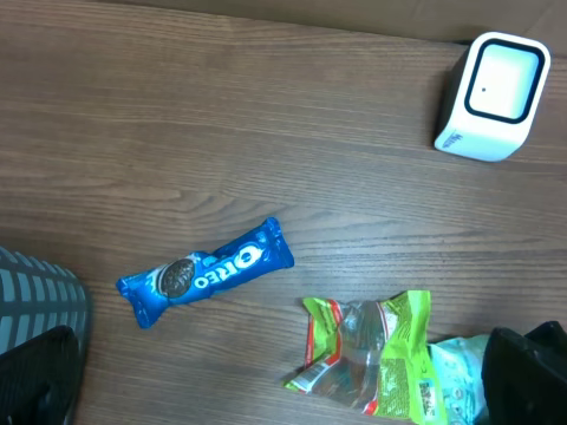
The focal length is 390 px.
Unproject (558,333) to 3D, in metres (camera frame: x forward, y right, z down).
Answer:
(0.339, 0.242, 0.107)

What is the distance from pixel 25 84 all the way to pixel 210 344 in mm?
417

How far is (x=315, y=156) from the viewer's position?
0.487m

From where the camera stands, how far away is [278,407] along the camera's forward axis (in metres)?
0.426

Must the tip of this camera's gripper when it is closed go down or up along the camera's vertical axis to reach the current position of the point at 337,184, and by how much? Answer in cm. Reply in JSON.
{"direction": "up", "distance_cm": 6.9}

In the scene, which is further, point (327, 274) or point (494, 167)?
point (494, 167)

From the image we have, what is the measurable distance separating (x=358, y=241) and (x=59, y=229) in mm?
364

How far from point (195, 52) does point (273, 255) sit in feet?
0.970

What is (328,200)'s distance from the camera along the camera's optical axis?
18.74 inches

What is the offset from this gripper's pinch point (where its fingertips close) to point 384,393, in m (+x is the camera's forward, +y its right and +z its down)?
(0.304, 0.108, 0.155)

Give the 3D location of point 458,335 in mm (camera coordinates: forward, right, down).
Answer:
(447, 204, 143)

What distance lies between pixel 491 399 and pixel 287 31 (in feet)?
1.718

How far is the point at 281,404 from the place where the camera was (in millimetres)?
427

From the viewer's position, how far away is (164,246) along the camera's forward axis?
459mm

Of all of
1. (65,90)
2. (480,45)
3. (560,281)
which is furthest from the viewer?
(65,90)

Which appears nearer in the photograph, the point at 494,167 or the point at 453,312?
the point at 453,312

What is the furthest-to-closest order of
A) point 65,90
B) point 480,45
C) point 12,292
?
1. point 65,90
2. point 480,45
3. point 12,292

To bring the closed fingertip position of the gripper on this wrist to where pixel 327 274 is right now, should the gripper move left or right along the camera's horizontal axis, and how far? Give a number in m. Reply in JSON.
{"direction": "right", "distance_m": 0.056}

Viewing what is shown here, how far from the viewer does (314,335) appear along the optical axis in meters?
0.437

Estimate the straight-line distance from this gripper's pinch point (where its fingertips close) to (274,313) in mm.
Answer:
362

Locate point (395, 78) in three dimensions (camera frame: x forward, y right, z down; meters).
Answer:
(0.512, 0.148, -0.178)

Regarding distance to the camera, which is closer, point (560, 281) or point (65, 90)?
point (560, 281)

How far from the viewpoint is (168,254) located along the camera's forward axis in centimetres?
45.7

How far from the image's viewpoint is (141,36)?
51.6 centimetres

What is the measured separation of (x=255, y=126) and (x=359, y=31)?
0.199 metres

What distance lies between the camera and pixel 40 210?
46.4 cm

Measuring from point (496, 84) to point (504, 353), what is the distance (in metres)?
0.430
